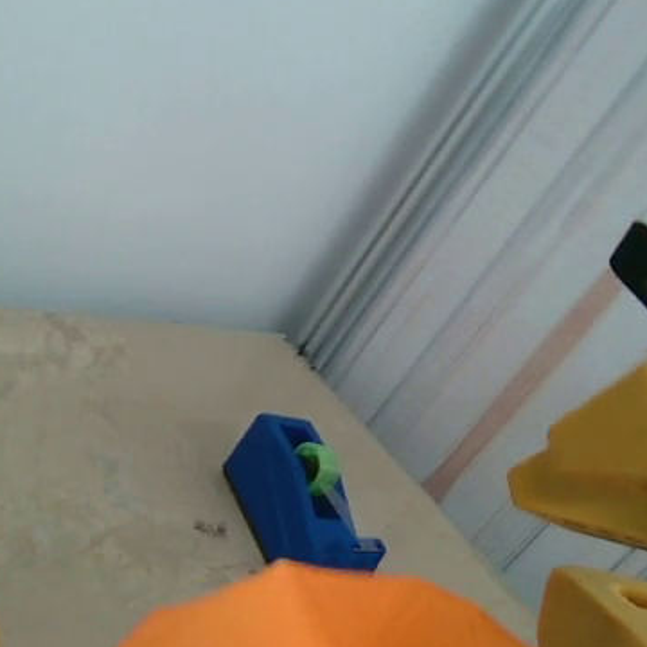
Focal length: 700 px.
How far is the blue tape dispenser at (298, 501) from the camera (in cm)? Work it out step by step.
True size ~ 8.1 cm
Opposite edges: (251, 529), (341, 478)
Apparent size = sqrt((341 - 251)**2 + (529 - 478)**2) = 103 px
Depth = focal length * true size / apparent size = 700 * 8.1 / 103 = 55.0 cm
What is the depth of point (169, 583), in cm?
46.8
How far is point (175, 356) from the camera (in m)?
0.724
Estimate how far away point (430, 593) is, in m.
0.246
